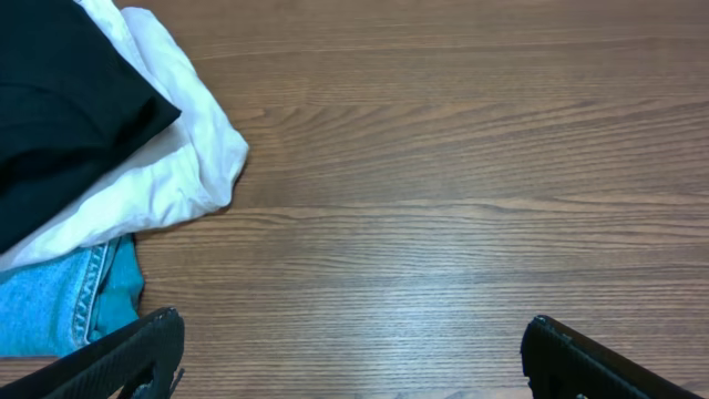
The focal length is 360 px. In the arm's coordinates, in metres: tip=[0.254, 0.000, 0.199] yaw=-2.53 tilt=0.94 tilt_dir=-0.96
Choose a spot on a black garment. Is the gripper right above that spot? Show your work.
Black garment: pixel (84, 111)
Where the gripper would land: (351, 367)
Gap right in the picture ≈ -0.188 m
Gap up in the picture ≈ 0.154 m
Picture right, in the arm's axes = (cos(yaw), sin(yaw)) = (cos(-2.53), sin(-2.53)) = (-0.819, -0.574)
Picture up, in the arm's axes = (-sin(yaw), cos(yaw)) = (0.574, -0.819)
Move = gap right × picture right + gap up × picture up = -0.188 × (-0.819, -0.574) + 0.154 × (0.574, -0.819) = (0.242, -0.018) m
Goal = tip + move = (0.254, 0.000) + (0.242, -0.018) = (0.496, -0.018) m
Distance to move = √(0.242² + (-0.018)²) = 0.243 m
Lined up (within 0.02 m)? 0.243 ≥ 0.02, so no
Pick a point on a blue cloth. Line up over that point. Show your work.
Blue cloth: pixel (68, 295)
Where the gripper would land: (351, 367)
Gap right in the picture ≈ -0.219 m
Gap up in the picture ≈ 0.046 m
Picture right, in the arm's axes = (cos(yaw), sin(yaw)) = (cos(-2.53), sin(-2.53)) = (-0.819, -0.574)
Picture up, in the arm's axes = (-sin(yaw), cos(yaw)) = (0.574, -0.819)
Move = gap right × picture right + gap up × picture up = -0.219 × (-0.819, -0.574) + 0.046 × (0.574, -0.819) = (0.206, 0.088) m
Goal = tip + move = (0.254, 0.000) + (0.206, 0.088) = (0.460, 0.088) m
Distance to move = √(0.206² + 0.088²) = 0.224 m
Lined up before the move (within 0.02 m)? 0.224 ≥ 0.02, so no
